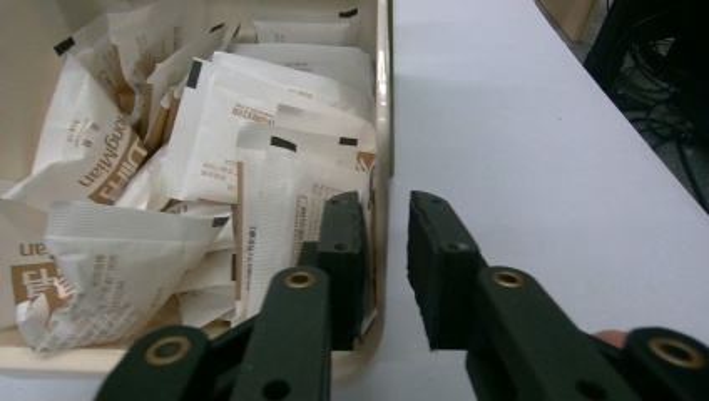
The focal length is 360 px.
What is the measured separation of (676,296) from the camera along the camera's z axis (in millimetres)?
152

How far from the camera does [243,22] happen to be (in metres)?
0.169

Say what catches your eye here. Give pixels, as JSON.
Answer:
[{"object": "box", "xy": [383, 126]}]

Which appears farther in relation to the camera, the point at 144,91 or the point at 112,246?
the point at 144,91

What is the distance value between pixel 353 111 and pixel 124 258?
0.321 ft

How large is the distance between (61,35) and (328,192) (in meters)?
0.129

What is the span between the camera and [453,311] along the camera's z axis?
3.04 inches

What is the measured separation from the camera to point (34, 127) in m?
0.133

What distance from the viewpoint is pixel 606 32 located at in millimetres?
1193

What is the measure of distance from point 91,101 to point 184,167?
0.055m

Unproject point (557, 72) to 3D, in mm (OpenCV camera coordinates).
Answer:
(153, -96, 271)

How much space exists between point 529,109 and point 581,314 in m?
0.146

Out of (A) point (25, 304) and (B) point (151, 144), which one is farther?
(B) point (151, 144)

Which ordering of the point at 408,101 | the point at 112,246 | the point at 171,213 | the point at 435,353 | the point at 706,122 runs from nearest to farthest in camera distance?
the point at 112,246 → the point at 171,213 → the point at 435,353 → the point at 408,101 → the point at 706,122

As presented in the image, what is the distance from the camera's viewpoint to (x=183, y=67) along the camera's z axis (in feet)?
0.508

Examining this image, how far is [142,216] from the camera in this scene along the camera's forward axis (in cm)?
11.0

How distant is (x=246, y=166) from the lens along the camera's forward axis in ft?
0.372

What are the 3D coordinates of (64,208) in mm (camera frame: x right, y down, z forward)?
(-71, 2, 88)
